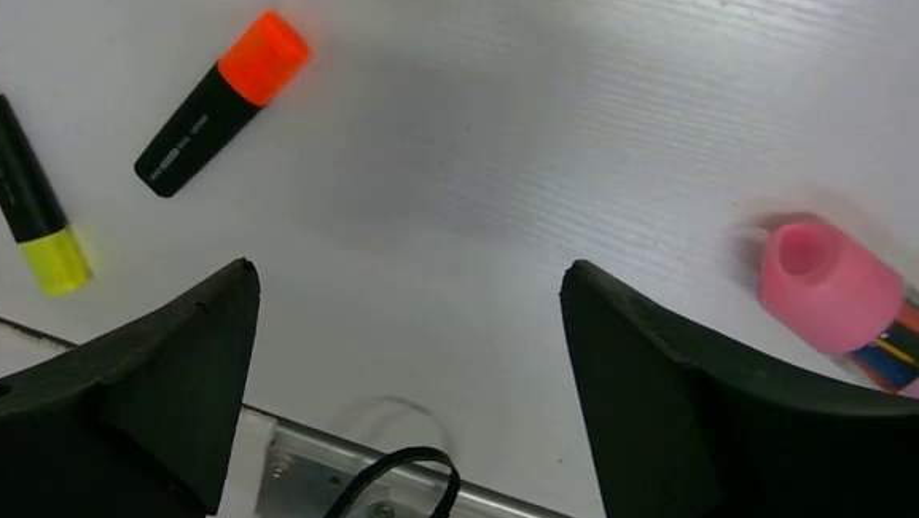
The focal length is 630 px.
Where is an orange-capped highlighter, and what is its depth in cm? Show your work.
Location: (269, 53)
Edge pixels: (198, 85), (241, 127)
Apparent span = sqrt((241 - 198)**2 + (127 - 85)**2) = 60 px
Real span ~ 2.5 cm
Distance from the camera = focal length * real span / apparent span = 630 * 2.5 / 60 = 26.2 cm
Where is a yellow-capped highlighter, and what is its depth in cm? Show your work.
Location: (29, 204)
Edge pixels: (0, 205), (48, 183)
Apparent span = sqrt((48 - 0)**2 + (205 - 183)**2) = 53 px
Real span ~ 2.5 cm
Distance from the camera = focal length * real span / apparent span = 630 * 2.5 / 53 = 29.7 cm
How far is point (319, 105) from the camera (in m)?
0.276
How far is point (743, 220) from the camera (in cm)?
25.8
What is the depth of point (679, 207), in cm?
26.2
